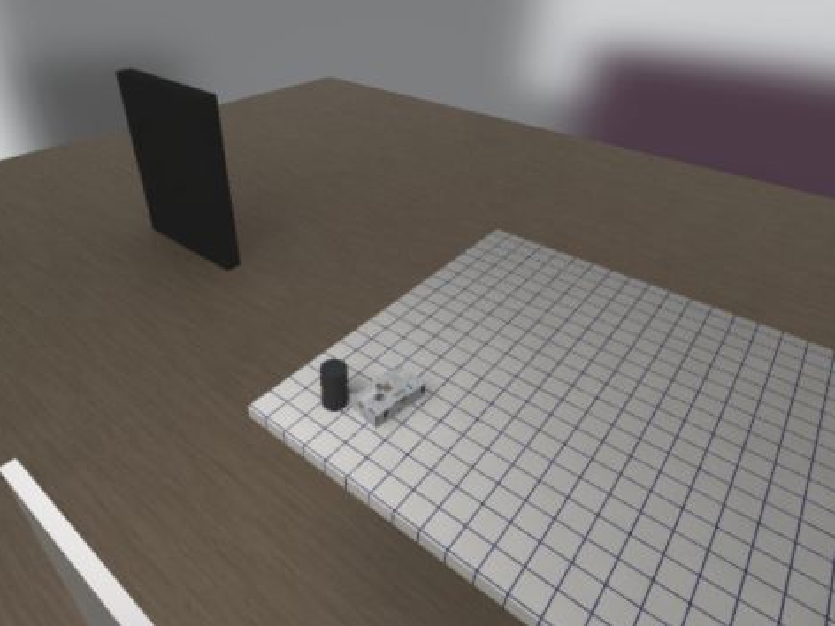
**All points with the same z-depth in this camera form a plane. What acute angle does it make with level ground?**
~53°

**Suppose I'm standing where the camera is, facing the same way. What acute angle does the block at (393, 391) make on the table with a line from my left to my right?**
~46°

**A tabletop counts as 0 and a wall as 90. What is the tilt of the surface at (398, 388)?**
~3°

